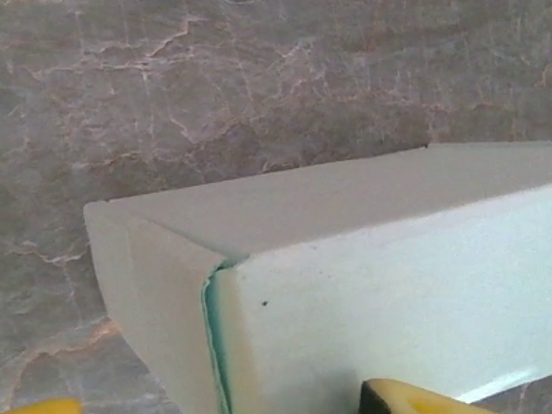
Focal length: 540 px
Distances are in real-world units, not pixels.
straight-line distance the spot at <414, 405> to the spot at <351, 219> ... 3.7 cm
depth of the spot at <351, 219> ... 10.7 cm
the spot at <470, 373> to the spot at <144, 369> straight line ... 11.9 cm
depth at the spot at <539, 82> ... 27.7 cm
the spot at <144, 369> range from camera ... 19.2 cm
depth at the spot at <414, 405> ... 8.4 cm
